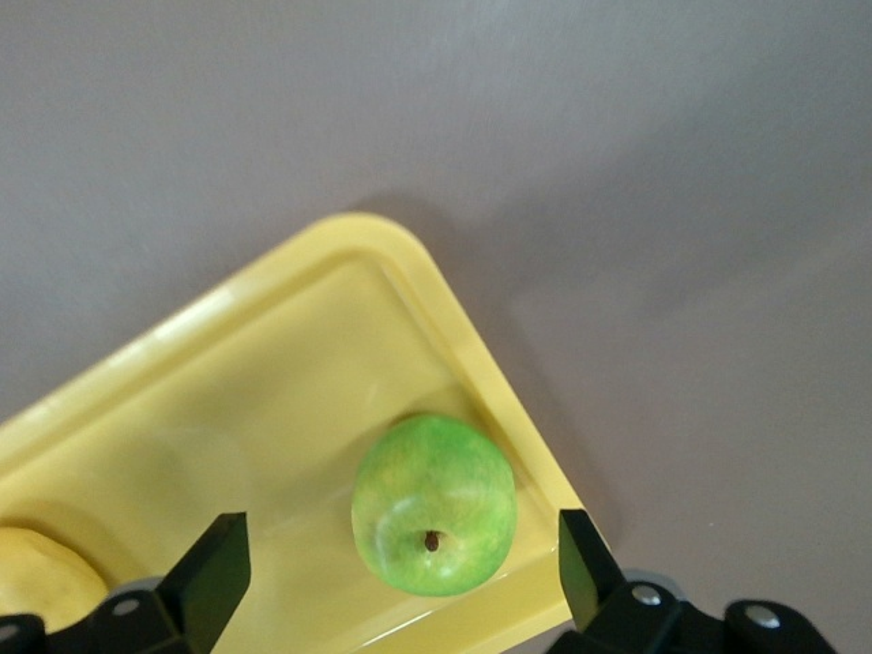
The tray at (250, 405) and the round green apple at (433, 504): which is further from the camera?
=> tray
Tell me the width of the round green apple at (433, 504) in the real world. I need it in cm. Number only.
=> 7.3
